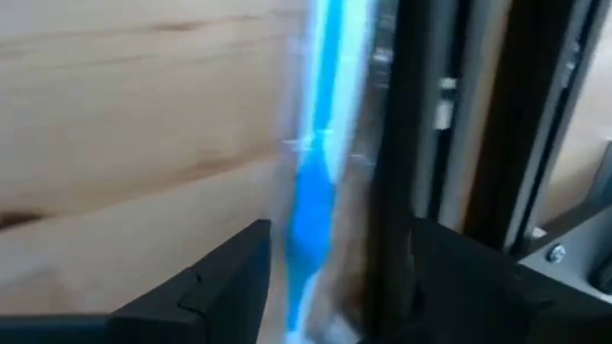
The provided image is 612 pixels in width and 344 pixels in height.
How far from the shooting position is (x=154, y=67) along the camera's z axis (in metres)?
0.068

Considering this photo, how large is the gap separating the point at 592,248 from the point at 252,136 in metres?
0.188

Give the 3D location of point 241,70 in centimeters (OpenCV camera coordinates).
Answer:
(-1.4, -2.1, 7.7)

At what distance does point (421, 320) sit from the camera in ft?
0.398

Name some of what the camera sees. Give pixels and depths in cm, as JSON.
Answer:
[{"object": "wrapped blue toothbrush", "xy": [321, 134], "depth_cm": 9.2}, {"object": "black frame rail", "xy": [440, 99], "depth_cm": 8.9}]

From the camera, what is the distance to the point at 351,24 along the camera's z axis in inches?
3.22

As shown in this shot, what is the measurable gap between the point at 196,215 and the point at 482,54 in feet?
0.266

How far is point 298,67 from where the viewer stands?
0.082 m

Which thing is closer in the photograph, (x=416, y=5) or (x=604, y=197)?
(x=416, y=5)

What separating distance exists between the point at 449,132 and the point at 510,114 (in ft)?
0.112

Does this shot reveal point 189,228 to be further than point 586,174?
No

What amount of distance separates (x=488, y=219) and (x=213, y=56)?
0.376 ft

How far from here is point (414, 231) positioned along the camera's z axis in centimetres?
10.2

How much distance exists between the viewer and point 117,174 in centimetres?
7.3

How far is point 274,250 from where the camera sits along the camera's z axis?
0.335 feet

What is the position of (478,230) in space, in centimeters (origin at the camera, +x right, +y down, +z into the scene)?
(6.5, 2.2, 13.8)

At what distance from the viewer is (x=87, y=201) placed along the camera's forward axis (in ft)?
0.239

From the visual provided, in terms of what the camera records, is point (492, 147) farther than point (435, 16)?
Yes
